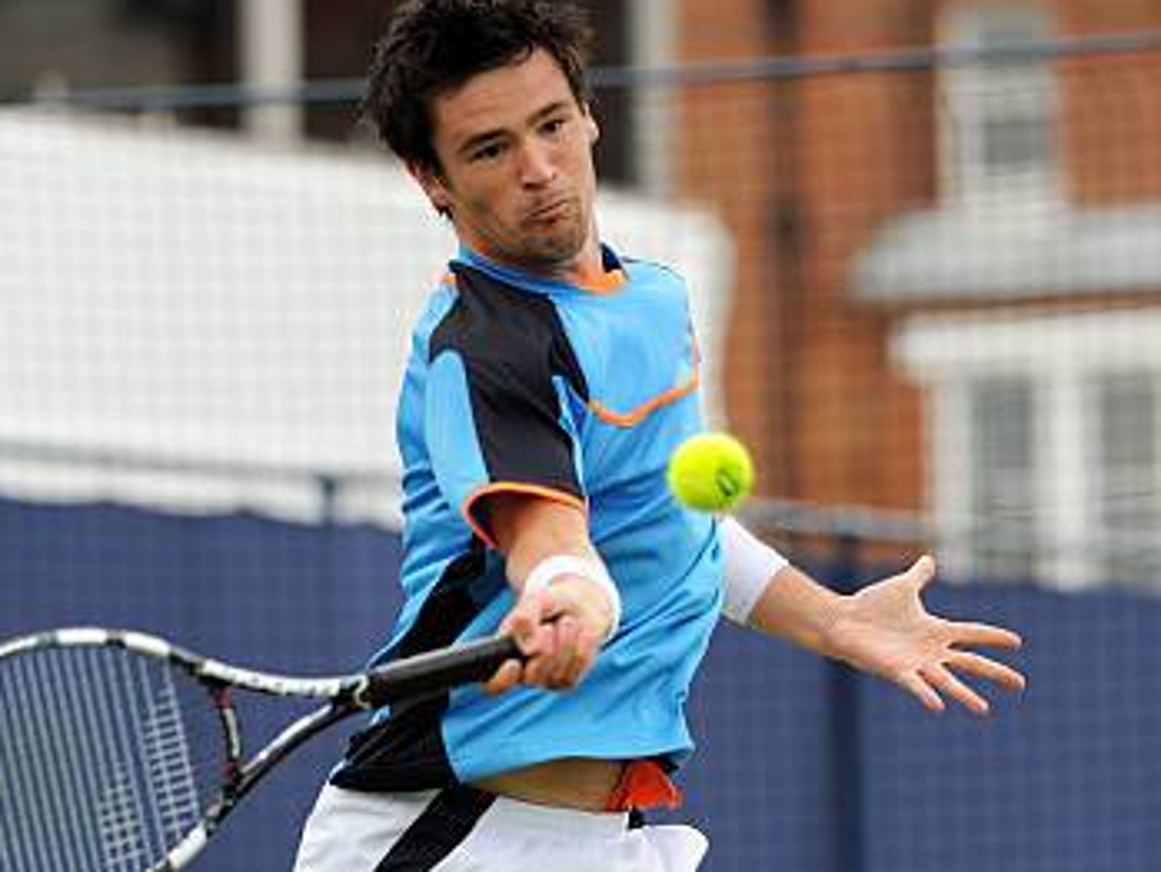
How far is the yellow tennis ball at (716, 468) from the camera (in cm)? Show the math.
Edge pixels: (666, 473), (755, 473)
Physical size: about 11.3 cm
Size in pixels = 755 - 666 = 89 px
Focal length: about 8830 px
Depth = focal length * physical size / size in pixels = 8830 * 11.3 / 89 = 1121.1 cm
